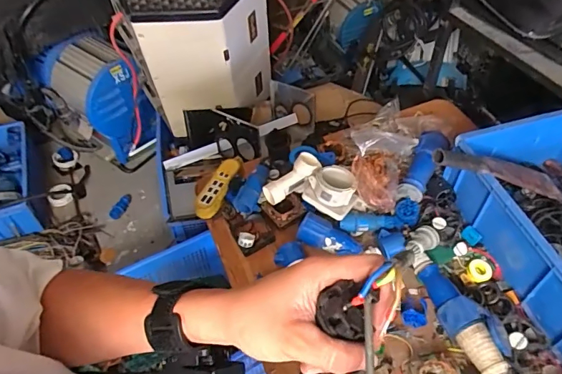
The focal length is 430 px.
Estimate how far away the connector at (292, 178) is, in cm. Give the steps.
Edges: (261, 202), (313, 155)
Actual size ~ 16.2 cm
Size in pixels = sqrt((313 - 261)**2 + (202 - 155)**2) = 70 px
Depth = focal length * actual size / size in pixels = 430 * 16.2 / 70 = 99.5 cm
